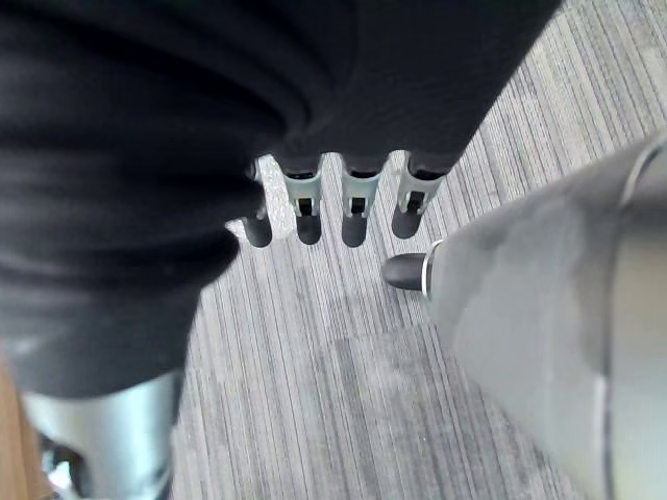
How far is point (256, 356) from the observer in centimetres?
75.4

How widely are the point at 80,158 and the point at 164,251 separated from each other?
0.063 feet

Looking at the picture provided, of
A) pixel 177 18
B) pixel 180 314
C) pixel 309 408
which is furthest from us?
pixel 309 408

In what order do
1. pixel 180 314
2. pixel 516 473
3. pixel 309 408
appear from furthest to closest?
pixel 309 408, pixel 516 473, pixel 180 314

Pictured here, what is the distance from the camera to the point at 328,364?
2.235ft

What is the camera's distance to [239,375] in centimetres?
77.8

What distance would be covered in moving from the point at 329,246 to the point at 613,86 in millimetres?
534

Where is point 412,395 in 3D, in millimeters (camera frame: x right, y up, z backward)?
(174, -242, -615)

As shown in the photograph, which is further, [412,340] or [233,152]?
[412,340]

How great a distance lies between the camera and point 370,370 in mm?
646

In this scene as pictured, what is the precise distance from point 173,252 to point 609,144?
70.1 centimetres

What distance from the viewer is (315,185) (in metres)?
0.156

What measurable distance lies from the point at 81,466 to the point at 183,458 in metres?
0.955

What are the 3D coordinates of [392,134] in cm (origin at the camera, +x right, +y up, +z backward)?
(2.1, 3.7, -9.2)

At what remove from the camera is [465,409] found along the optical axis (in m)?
0.579

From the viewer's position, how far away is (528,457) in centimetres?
54.2

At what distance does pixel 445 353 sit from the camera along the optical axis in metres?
0.585

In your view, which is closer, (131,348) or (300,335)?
(131,348)

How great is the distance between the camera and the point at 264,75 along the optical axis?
0.188ft

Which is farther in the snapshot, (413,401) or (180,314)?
(413,401)

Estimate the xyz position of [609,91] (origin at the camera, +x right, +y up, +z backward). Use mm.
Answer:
(467, 281, -524)

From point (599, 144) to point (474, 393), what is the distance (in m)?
0.456

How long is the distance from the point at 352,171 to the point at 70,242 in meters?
0.102
